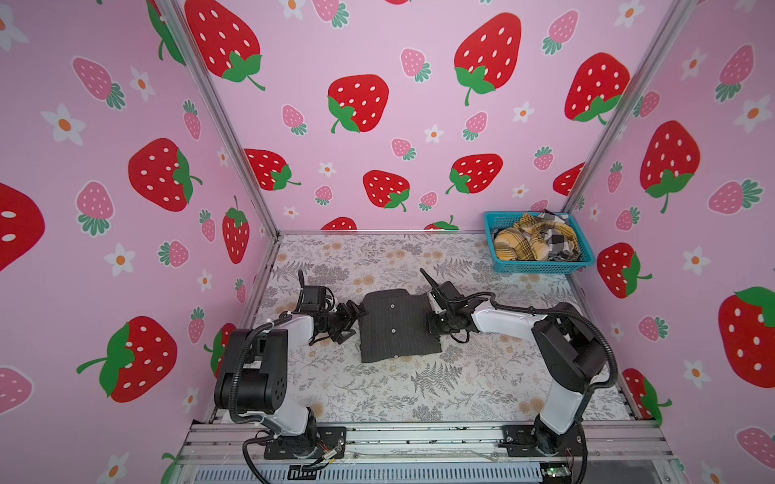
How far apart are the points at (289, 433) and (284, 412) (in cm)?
8.9
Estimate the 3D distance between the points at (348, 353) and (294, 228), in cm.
61.3
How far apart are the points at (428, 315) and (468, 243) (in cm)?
45.7
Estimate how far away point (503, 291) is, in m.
1.051
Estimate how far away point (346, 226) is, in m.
1.258
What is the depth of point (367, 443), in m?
0.765
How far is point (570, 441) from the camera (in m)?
0.752
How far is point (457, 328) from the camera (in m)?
0.727
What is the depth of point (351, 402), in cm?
82.1
